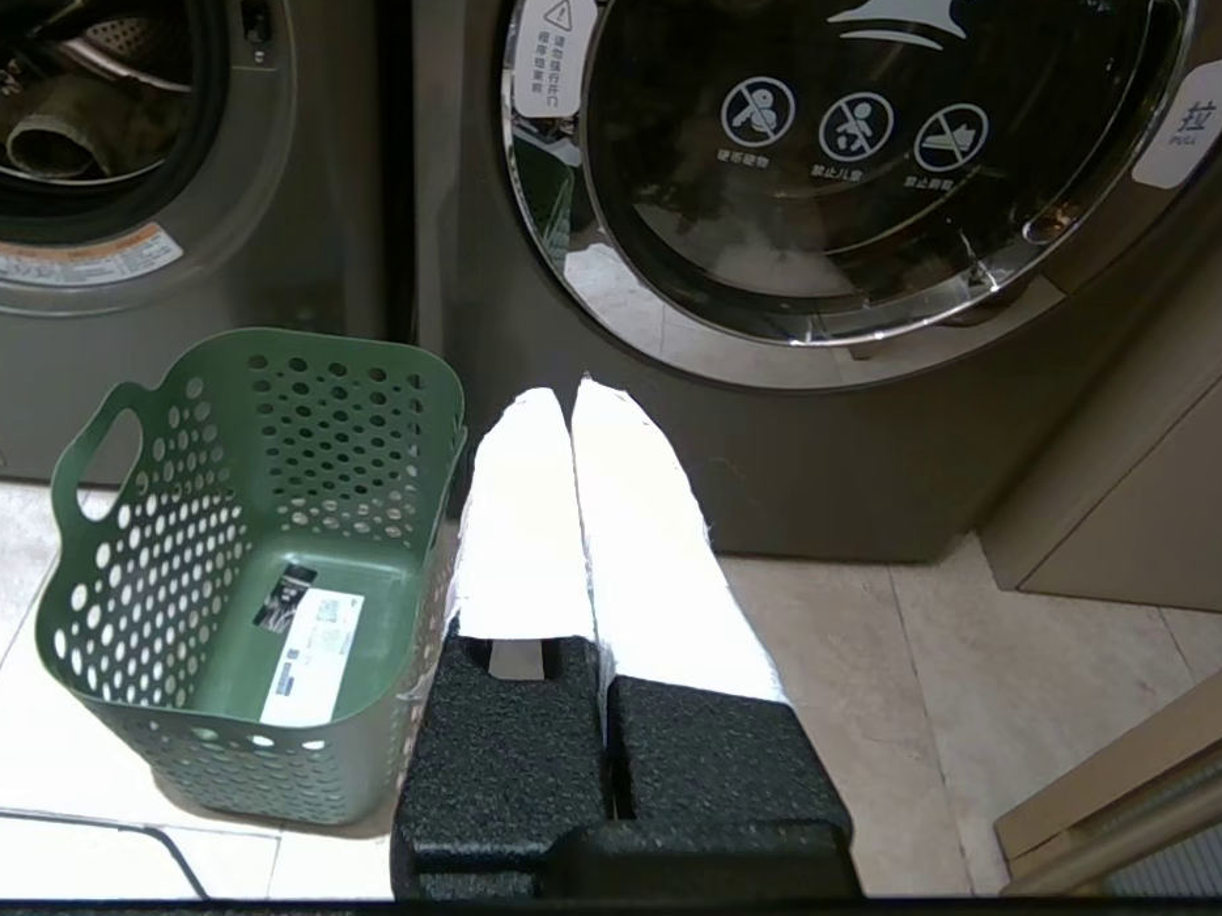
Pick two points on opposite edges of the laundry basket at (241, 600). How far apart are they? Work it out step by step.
Actual size ~ 44.2 cm
Edges: (215, 809), (275, 330)
Apparent size = sqrt((275 - 215)**2 + (809 - 330)**2) = 483 px
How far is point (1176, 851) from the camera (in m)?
0.64
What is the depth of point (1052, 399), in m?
0.83
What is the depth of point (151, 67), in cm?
79.1
